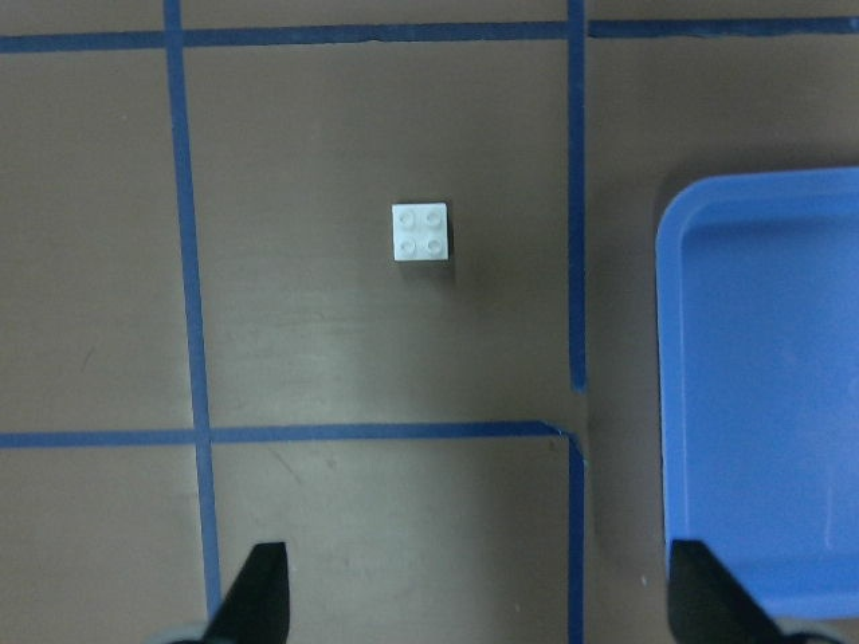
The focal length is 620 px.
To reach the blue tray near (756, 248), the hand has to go right.
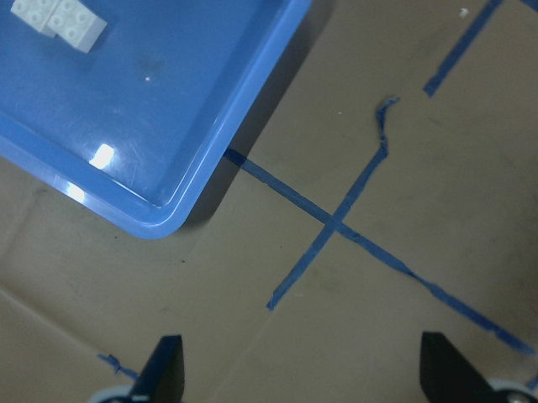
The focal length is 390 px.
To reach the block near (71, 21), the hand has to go left.
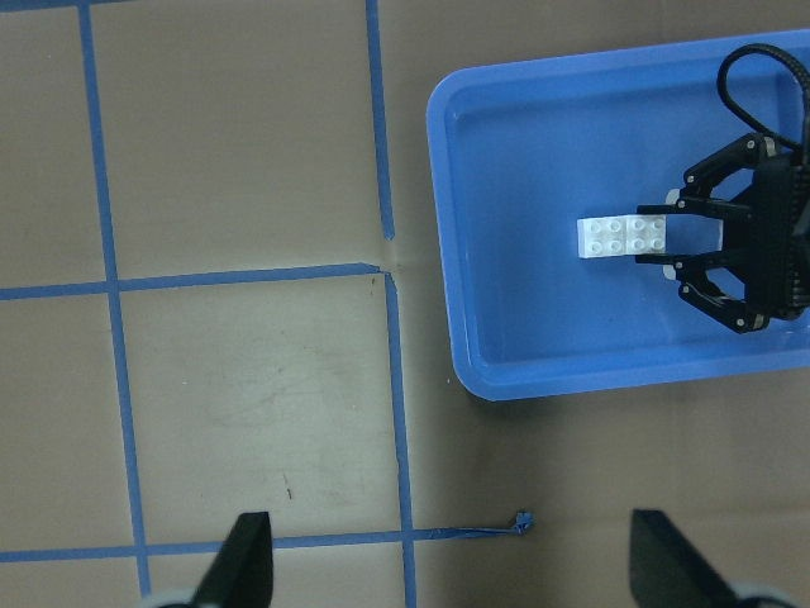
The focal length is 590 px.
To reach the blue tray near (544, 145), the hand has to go right.
